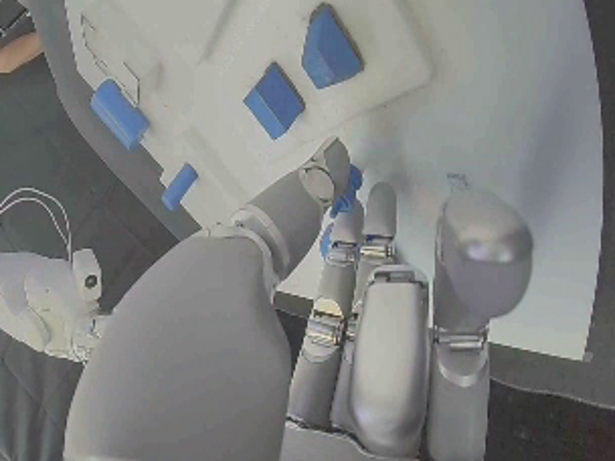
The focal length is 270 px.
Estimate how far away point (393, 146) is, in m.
0.117
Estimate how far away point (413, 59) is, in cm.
7.9
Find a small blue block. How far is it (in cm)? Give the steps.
Location: (276, 104)
Edges: (259, 80), (291, 124)
Apparent span = √((291 − 259)² + (124 − 80)²) = 54 px
Actual span ≈ 2.1 cm
Depth = focal length × actual span ÷ apparent span = 270 × 2.1 ÷ 54 = 10.5 cm
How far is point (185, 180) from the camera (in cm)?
24.2
